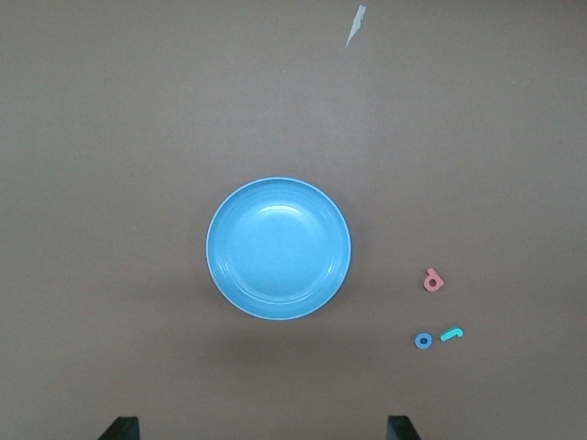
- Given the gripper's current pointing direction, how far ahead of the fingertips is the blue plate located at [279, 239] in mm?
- 440 millimetres.
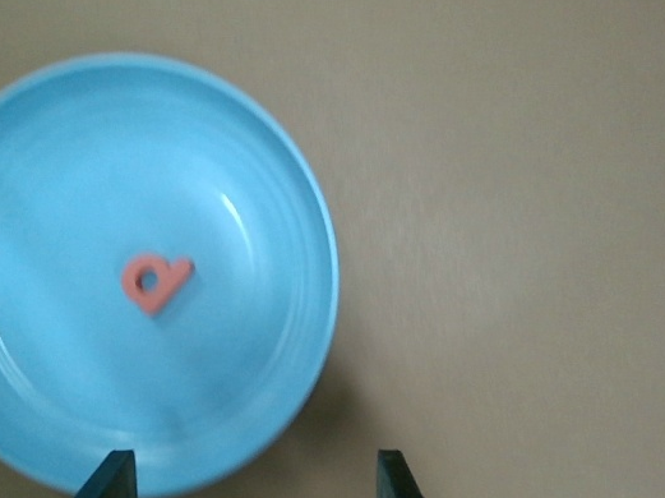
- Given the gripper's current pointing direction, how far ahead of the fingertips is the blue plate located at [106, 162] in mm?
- 86 millimetres.
